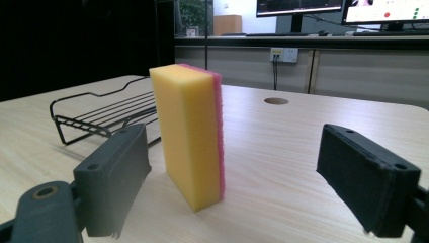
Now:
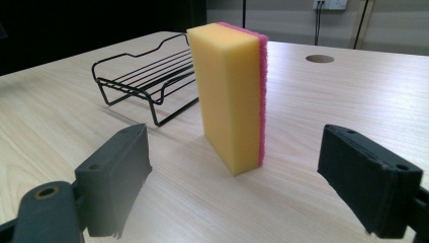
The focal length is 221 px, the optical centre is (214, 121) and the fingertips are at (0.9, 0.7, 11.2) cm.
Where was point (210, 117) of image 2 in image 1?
[170, 151]
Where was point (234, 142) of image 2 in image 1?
[193, 174]
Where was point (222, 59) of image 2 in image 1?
[179, 93]
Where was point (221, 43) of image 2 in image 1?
[178, 79]
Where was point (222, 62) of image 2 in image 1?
[180, 96]
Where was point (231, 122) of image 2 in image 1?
[189, 153]
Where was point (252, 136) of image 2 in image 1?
[211, 168]
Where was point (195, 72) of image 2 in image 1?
[156, 107]
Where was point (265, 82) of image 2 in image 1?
[221, 115]
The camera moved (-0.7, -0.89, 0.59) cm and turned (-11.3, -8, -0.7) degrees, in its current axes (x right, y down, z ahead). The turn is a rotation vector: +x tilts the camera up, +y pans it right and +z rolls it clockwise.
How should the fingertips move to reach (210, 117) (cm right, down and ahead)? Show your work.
Same point in image 1: (170, 151)
Lens distortion: small
Without the rotation = (170, 151) rotated by (11.3, 8, 0.7) degrees = (202, 107)
Disparity in y = 107 - 117 = -10 px
Pixels from centre = 107 - 121 = -14 px
Depth = (focal length · move down - pixels from centre · move ahead) / disparity = (221 · (-0.89) - (-14) · 0.59) / (-10) = (-196.69 - (-8.26)) / (-10) = -188.43 / (-10) = 18.8 cm
Right of the camera = (x - centre x) · depth / focal length = (210 - 214) · 18.8 / 221 = -0.3 cm
Down from the camera = (y - centre y) · depth / focal length = (117 - 121) · 18.8 / 221 = -0.3 cm
Offset = (right, down, depth) - fingertips = (-0.3, -0.3, 18.8) - (0.9, 0.7, 11.2) = (-1.2, -1.0, 7.6) cm
Is that point where the fingertips would close? no
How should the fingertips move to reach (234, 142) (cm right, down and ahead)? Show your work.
Same point in image 1: (193, 174)
Lens distortion: small
Without the rotation = (193, 174) rotated by (11.3, 8, 0.7) degrees = (224, 129)
Disparity in y = 129 - 142 = -13 px
Pixels from centre = 129 - 121 = 8 px
Depth = (focal length · move down - pixels from centre · move ahead) / disparity = (221 · (-0.89) - 8 · 0.59) / (-13) = (-196.69 - 4.72) / (-13) = -201.41 / (-13) = 15.5 cm
Right of the camera = (x - centre x) · depth / focal length = (234 - 214) · 15.5 / 221 = 1.4 cm
Down from the camera = (y - centre y) · depth / focal length = (142 - 121) · 15.5 / 221 = 1.5 cm
Offset = (right, down, depth) - fingertips = (1.4, 1.5, 15.5) - (0.9, 0.7, 11.2) = (0.5, 0.8, 4.3) cm
Is that point where the fingertips would close? no
